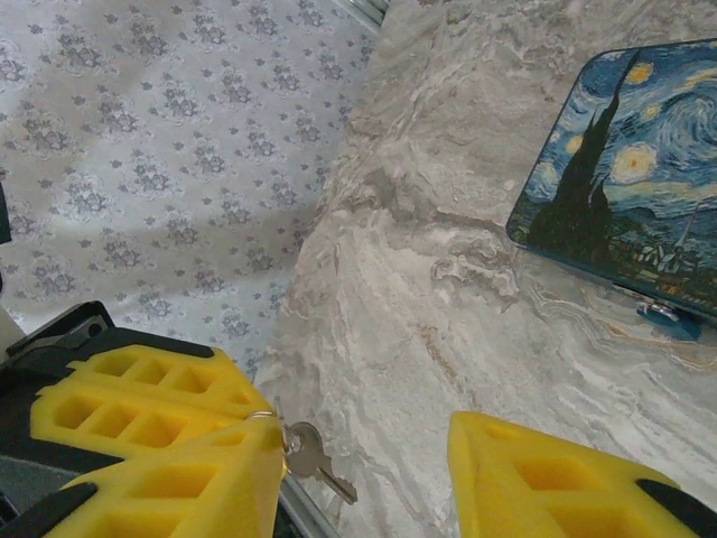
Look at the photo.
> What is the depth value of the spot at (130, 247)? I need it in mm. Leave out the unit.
620
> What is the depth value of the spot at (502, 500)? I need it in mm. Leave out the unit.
61
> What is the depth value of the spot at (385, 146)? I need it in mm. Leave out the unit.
577
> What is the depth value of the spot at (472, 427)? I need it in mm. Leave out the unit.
82
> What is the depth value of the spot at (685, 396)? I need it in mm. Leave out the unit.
241
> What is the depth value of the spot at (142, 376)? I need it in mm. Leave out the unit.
125
